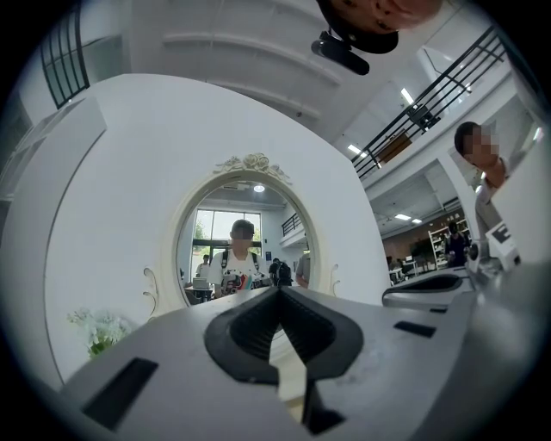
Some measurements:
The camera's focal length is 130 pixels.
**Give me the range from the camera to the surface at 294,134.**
Close to 79.7 centimetres.

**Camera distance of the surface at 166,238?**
28.8 centimetres.

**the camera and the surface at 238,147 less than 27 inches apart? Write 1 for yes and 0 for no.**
1

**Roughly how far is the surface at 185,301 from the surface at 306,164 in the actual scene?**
Best guess: 78.1 centimetres.

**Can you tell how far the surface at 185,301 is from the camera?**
Estimated at 27.0 centimetres.

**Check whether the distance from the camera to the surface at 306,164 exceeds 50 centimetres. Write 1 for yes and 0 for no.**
1

